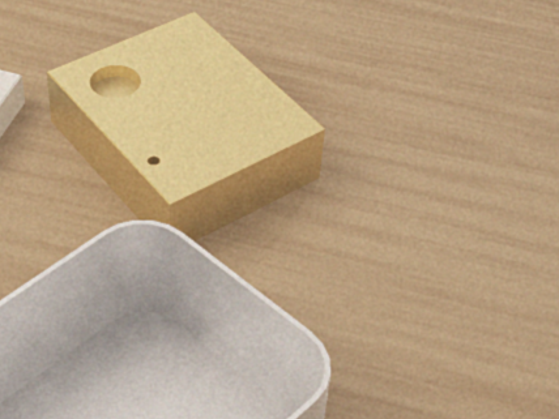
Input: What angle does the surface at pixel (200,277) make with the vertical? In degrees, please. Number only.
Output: 0
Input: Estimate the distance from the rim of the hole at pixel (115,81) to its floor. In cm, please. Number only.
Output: 0.7
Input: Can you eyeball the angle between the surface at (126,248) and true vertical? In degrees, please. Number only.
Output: 0
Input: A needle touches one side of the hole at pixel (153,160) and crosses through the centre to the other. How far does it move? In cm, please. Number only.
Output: 0.5
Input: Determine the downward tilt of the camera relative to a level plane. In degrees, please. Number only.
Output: 46
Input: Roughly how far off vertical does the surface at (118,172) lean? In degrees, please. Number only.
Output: 0
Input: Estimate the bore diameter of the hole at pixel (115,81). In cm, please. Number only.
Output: 2.2
